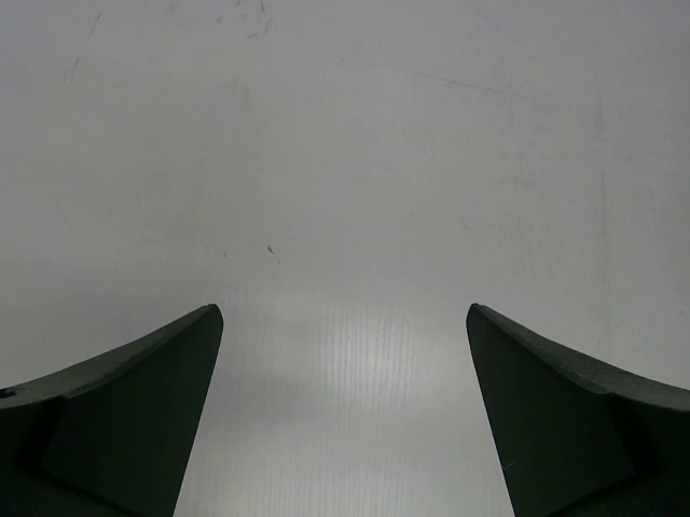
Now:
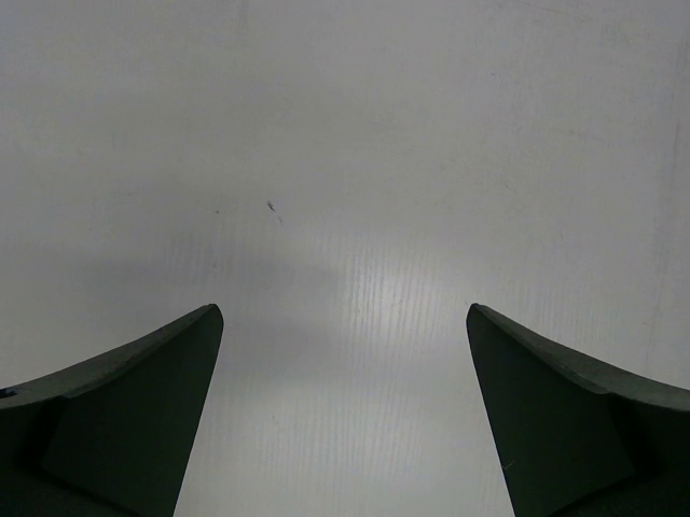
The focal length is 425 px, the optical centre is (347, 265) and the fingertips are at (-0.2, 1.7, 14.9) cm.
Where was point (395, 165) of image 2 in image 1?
[373, 212]
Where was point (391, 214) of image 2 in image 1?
[372, 255]
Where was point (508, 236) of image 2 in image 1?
[473, 270]
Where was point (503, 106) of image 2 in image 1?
[458, 164]
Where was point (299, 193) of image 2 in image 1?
[293, 238]
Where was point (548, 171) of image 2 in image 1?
[501, 214]
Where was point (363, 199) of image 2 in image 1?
[348, 242]
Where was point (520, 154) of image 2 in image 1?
[476, 201]
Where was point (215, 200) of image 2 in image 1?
[223, 245]
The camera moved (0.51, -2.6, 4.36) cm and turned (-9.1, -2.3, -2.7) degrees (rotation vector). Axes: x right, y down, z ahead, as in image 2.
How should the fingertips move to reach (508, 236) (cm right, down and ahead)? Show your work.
In image 1: (473, 270)
Lens distortion: small
With the camera's turn undone = (473, 270) rotated by (9.1, 2.3, 2.7) degrees = (494, 208)
Disparity in y = 208 − 236 = -28 px
Pixels from centre = 208 − 265 = -57 px
Depth = (focal length × move down − pixels from centre × move ahead) / disparity = (425 × (-2.6) − (-57) × 4.36) / (-28) = (-1105 − (-248.52)) / (-28) = -856.48 / (-28) = 30.6 cm
Right of the camera = (x − centre x) × depth / focal length = (508 − 347) × 30.6 / 425 = 11.6 cm
Down from the camera = (y − centre y) × depth / focal length = (236 − 265) × 30.6 / 425 = -2.1 cm
From the fingertips = (right, down, depth) − fingertips = (11.6, -2.1, 30.6) − (-0.2, 1.7, 14.9) = (11.8, -3.8, 15.7) cm
Would closing now pinch that exact spot? no
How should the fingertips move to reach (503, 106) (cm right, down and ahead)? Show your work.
In image 1: (458, 164)
Lens distortion: small
With the camera's turn undone = (458, 164) rotated by (9.1, 2.3, 2.7) degrees = (489, 94)
Disparity in x = 489 − 503 = -14 px
Pixels from centre = 489 − 347 = 142 px
Depth = (focal length × move right − pixels from centre × move ahead) / disparity = (425 × 0.51 − 142 × 4.36) / (-14) = (216.75 − 619.12) / (-14) = -402.37 / (-14) = 28.7 cm
Right of the camera = (x − centre x) × depth / focal length = (503 − 347) × 28.7 / 425 = 10.5 cm
Down from the camera = (y − centre y) × depth / focal length = (106 − 265) × 28.7 / 425 = -10.7 cm
From the fingertips = (right, down, depth) − fingertips = (10.5, -10.7, 28.7) − (-0.2, 1.7, 14.9) = (10.7, -12.4, 13.8) cm
Would closing now pinch that exact spot? no
